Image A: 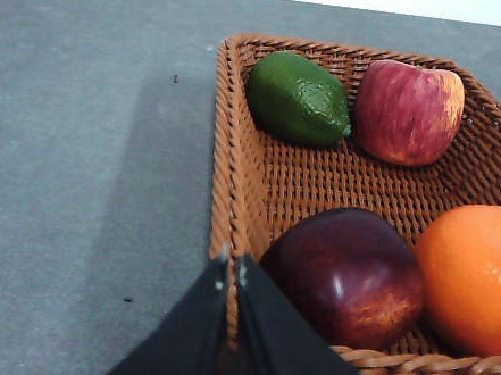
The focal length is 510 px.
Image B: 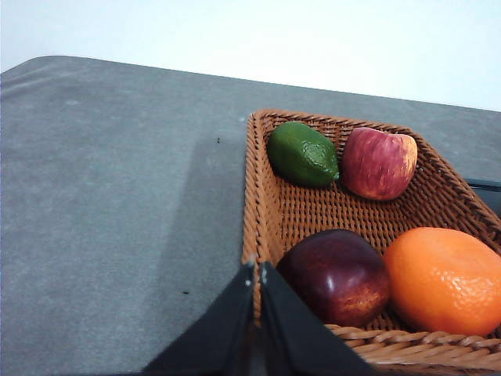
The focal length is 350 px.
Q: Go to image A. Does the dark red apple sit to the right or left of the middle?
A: right
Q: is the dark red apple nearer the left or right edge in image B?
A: right
